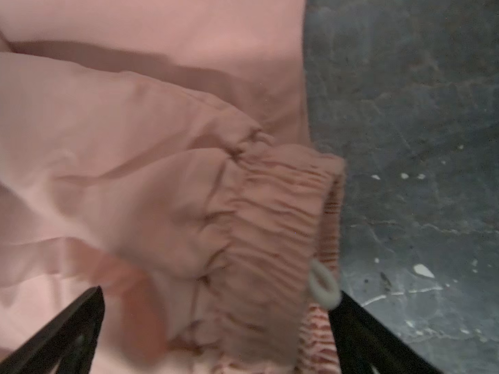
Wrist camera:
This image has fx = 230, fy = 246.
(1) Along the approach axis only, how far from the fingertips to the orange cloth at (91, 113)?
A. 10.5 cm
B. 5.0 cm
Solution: B
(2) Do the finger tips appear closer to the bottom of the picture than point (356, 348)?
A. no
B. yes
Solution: A
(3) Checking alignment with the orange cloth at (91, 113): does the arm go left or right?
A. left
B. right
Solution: A
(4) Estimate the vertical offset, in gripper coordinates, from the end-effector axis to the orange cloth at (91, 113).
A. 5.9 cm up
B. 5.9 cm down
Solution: A
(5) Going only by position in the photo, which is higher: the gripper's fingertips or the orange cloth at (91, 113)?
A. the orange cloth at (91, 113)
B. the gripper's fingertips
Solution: A
